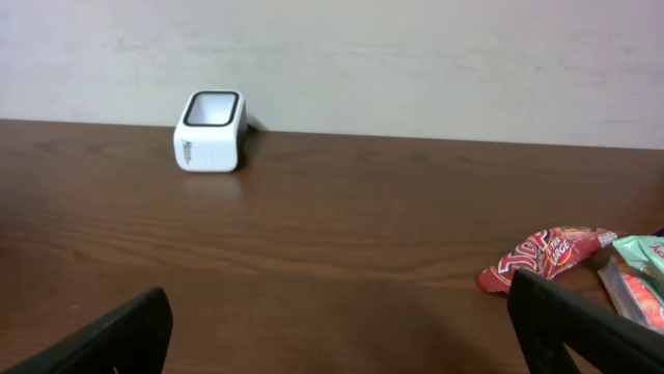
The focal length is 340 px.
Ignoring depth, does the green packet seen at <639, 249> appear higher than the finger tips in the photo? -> Yes.
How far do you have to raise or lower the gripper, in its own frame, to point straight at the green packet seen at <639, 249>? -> You'd move 9.1 centimeters down.
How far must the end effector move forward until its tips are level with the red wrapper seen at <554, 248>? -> 19.9 centimeters more.
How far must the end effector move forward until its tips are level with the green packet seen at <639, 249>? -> 15.8 centimeters more.
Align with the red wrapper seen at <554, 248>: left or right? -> That's right.
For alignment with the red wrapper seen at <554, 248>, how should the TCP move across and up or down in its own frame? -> Move 21.7 centimeters right and 11.9 centimeters down.
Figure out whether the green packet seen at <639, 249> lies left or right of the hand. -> I'd say right.
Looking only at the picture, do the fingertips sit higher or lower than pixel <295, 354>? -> In the picture, the fingertips appear higher than pixel <295, 354>.
